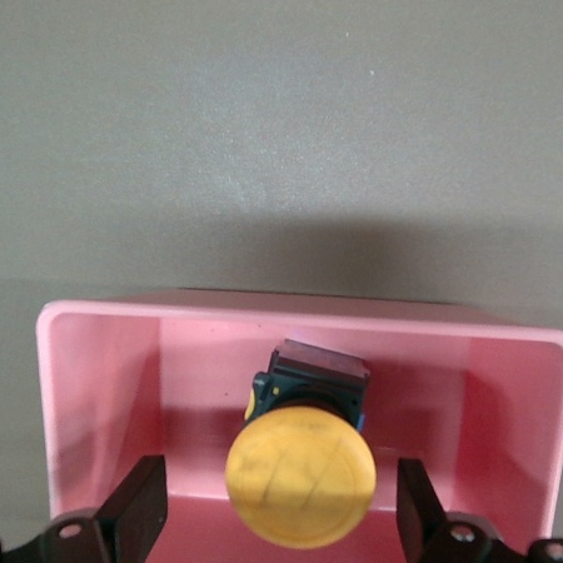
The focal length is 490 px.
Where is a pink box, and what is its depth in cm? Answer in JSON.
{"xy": [148, 374], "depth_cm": 18.9}
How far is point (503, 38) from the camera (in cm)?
17.9
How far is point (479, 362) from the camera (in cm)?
18.7
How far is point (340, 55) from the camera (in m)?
0.182
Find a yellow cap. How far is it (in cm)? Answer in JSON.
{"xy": [302, 468], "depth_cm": 12.0}
